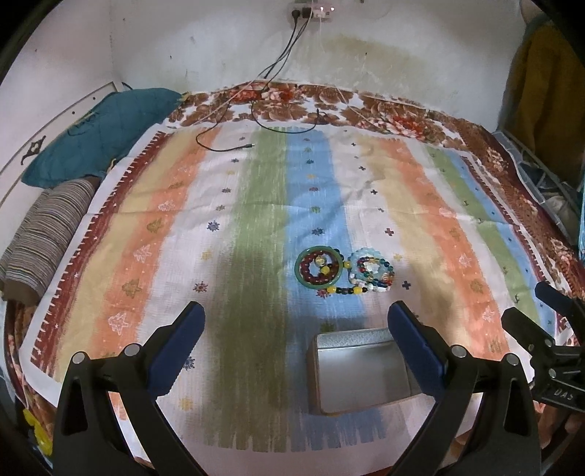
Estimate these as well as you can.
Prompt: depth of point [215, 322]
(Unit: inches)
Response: Approx. 10.9 inches.

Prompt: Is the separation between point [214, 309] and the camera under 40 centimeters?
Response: Yes.

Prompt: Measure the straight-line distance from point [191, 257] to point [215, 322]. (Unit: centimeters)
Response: Approx. 12.3 centimeters.

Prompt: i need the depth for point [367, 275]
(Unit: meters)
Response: Approx. 0.343 meters.

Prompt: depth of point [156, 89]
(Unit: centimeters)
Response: Approx. 64.7 centimeters.

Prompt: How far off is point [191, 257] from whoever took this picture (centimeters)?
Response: Approx. 34.2 centimeters.

